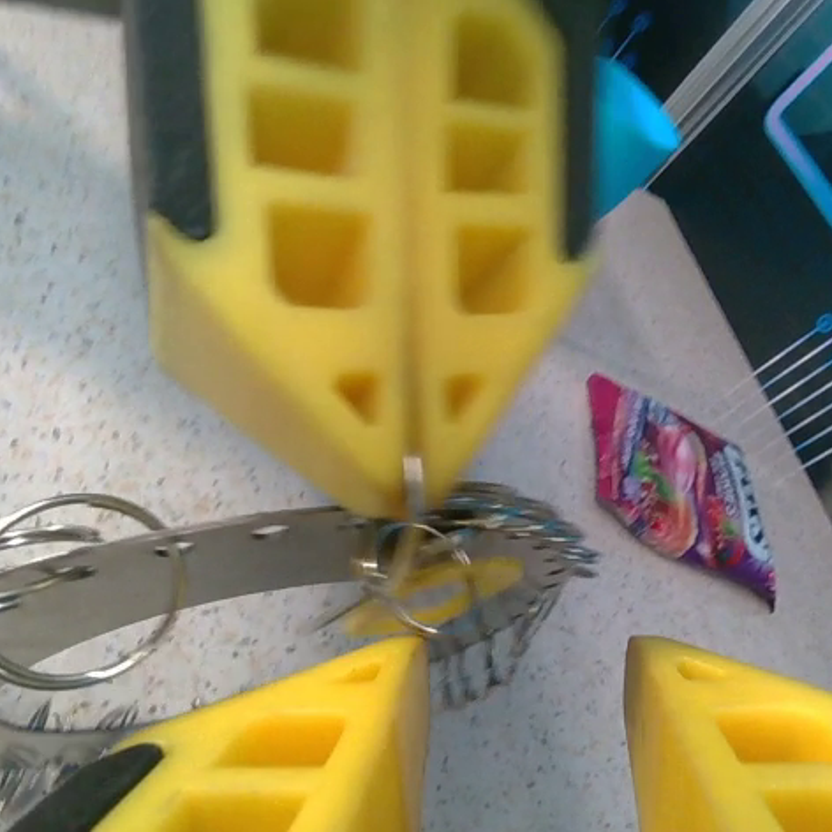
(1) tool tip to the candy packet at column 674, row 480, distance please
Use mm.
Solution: 374
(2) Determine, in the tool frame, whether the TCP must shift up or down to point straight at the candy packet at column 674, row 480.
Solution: down
